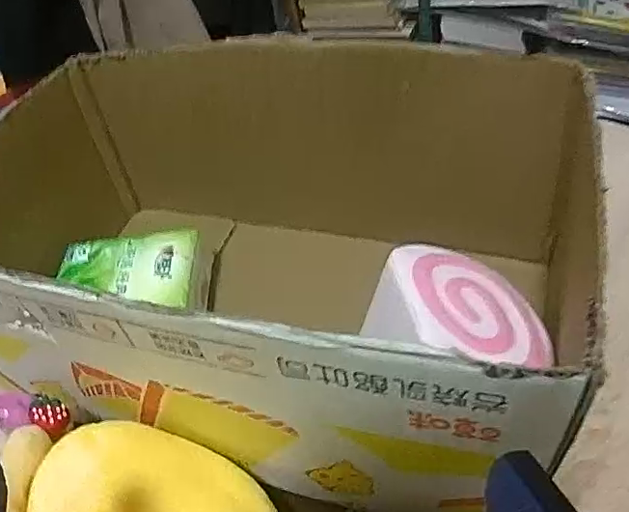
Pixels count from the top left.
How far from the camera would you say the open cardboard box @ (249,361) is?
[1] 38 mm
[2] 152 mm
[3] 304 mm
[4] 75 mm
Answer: 2
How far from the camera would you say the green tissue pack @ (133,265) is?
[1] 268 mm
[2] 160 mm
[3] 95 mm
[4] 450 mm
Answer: 1
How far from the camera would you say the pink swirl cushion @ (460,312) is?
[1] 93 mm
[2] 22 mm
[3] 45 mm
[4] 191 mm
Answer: 4
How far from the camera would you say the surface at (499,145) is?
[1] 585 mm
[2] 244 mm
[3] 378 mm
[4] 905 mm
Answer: 2
